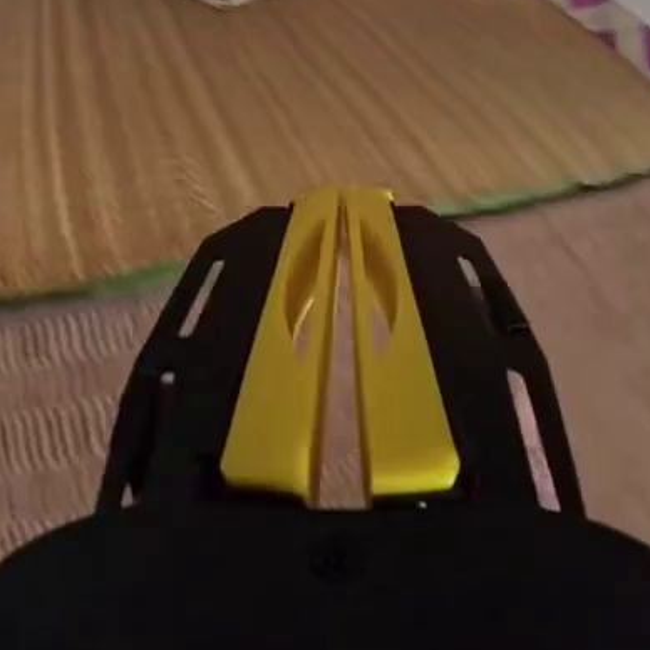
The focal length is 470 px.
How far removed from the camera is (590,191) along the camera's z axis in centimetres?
88.3

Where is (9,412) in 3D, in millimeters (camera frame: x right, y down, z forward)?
(-244, 82, 333)

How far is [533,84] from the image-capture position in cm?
112.2

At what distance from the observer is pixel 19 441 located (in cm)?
32.6

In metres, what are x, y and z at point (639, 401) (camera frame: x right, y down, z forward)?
(0.432, 0.130, 0.589)

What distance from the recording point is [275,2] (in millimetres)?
869

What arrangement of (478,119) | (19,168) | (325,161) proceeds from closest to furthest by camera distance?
(19,168)
(325,161)
(478,119)

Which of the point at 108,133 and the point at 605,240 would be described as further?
the point at 605,240

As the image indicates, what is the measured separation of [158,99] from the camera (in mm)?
576

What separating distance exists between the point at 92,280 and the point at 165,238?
0.292 ft

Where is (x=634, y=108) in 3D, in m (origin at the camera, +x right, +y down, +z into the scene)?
(1.151, -0.735, 1.392)

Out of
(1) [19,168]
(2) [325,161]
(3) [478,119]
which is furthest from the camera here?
(3) [478,119]

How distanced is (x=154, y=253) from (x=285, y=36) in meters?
0.597

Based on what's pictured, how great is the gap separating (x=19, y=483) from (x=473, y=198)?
0.680 m

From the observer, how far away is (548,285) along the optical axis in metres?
0.657

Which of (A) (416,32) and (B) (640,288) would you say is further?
(A) (416,32)

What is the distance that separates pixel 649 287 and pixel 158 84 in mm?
903

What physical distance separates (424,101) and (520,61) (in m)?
0.649

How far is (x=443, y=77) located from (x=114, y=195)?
0.786m

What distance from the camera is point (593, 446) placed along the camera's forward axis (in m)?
0.521

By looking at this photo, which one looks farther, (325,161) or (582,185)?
(582,185)

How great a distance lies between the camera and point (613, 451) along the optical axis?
52.7 cm

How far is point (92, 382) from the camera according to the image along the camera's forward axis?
1.223 ft
